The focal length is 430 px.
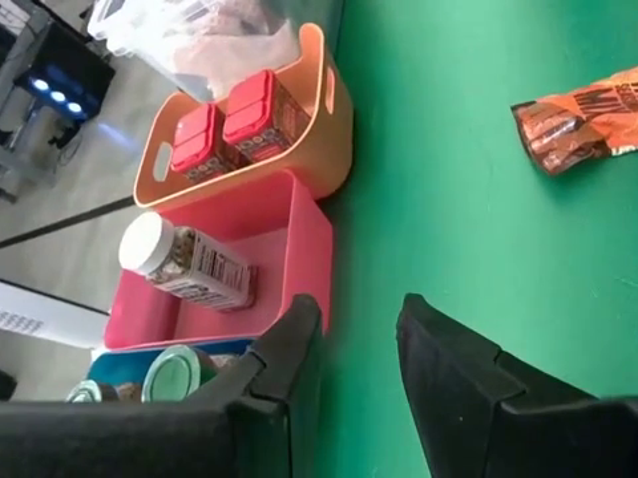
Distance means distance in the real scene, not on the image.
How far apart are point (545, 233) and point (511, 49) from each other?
0.167 metres

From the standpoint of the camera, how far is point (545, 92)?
309mm

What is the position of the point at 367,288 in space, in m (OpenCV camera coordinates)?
(0.035, 0.036, 0.315)

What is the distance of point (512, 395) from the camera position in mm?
59

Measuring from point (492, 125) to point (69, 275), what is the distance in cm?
257.8

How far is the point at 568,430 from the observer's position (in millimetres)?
44

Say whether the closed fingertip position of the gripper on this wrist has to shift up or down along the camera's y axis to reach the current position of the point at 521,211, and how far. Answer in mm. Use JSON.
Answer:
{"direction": "up", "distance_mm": 38}

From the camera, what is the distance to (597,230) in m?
0.249

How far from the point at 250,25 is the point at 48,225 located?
3019 millimetres

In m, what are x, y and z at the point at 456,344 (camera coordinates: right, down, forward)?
(0.024, 0.019, 0.076)

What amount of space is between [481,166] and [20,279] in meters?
3.177

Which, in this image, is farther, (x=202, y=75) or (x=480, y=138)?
(x=202, y=75)

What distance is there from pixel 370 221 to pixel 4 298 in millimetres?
1666

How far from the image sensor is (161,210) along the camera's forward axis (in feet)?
1.253

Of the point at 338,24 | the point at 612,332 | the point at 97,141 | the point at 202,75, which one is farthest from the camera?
the point at 97,141

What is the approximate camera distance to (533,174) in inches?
11.26

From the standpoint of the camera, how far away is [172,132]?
453mm

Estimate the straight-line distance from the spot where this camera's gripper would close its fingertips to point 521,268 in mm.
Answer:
191

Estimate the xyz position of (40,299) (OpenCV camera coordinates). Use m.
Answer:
(-1.059, 0.230, 1.618)

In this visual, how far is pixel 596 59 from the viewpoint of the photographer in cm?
29.8

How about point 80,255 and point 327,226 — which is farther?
point 80,255

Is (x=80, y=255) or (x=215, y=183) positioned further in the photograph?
(x=80, y=255)

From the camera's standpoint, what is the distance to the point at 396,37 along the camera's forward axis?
42.3 cm

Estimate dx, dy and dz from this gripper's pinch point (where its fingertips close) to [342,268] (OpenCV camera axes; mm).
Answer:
(8, 3, 226)

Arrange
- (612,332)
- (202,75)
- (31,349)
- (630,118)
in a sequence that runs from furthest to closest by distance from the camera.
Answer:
(31,349) > (202,75) > (630,118) > (612,332)

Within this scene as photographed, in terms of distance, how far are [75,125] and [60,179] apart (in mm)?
556

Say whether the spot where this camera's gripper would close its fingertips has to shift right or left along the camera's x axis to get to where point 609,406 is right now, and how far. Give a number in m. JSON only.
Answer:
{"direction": "right", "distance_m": 0.017}
